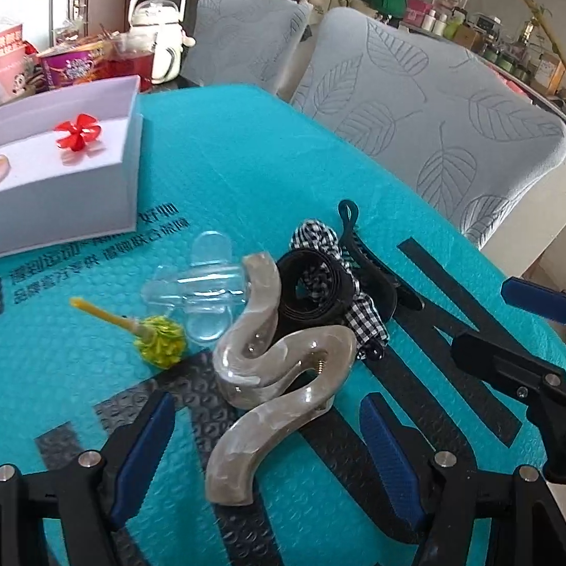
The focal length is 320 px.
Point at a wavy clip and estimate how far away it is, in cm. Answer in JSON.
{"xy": [271, 370], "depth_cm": 13.0}
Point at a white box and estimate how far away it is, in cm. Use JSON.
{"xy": [14, 220], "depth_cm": 16.1}
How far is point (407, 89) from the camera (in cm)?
36.2
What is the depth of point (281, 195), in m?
0.256
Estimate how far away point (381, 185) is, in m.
0.289
